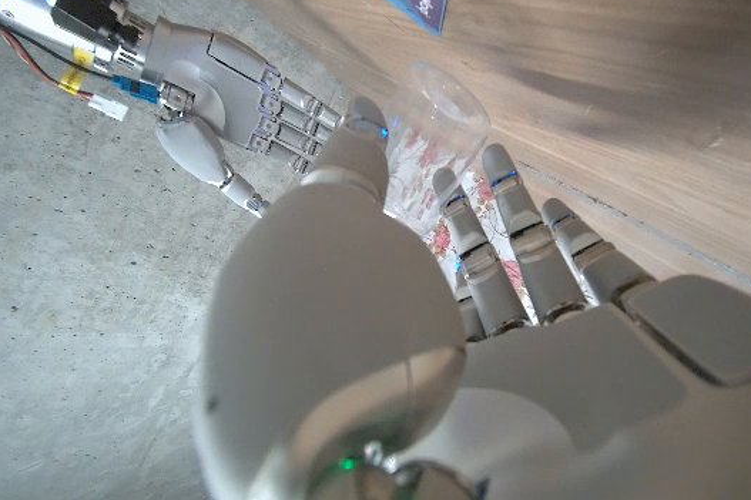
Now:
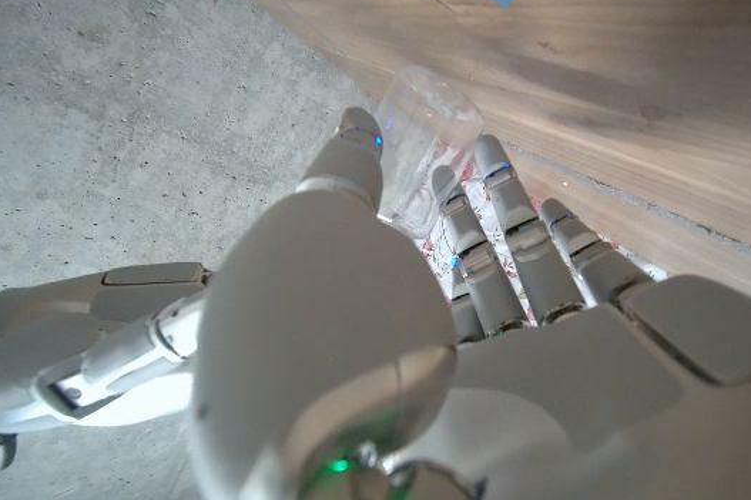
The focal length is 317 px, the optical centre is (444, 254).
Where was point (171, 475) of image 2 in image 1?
[140, 451]
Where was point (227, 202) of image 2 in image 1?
[200, 180]
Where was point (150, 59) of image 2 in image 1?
hidden
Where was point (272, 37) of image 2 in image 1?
[246, 21]
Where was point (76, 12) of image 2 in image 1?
out of view
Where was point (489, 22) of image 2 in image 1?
[432, 44]
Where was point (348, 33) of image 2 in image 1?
[324, 30]
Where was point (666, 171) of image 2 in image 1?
[557, 154]
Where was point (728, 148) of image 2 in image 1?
[576, 138]
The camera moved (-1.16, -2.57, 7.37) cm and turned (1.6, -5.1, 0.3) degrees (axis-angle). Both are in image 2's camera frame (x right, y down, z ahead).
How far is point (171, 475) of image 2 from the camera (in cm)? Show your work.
In image 1: (140, 451)
Lens distortion: small, but non-square pixels can throw off triangulation
Estimated depth ≈ 95.9 cm
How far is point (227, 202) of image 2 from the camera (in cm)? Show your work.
In image 1: (200, 180)
Lens distortion: small
Corrected for the turn = (200, 180) rotated by (-1.6, 5.1, -0.3) degrees = (243, 195)
Parallax in x = 243 - 227 = 16 px
Pixels from centre = 243 - 444 = -201 px
Depth = (focal length × move right - pixels from centre × move ahead) / parallax = (317 × (-1.16) - (-201) × 7.37) / 16 = (-367.72 - (-1481.37)) / 16 = 1113.65 / 16 = 69.6 cm
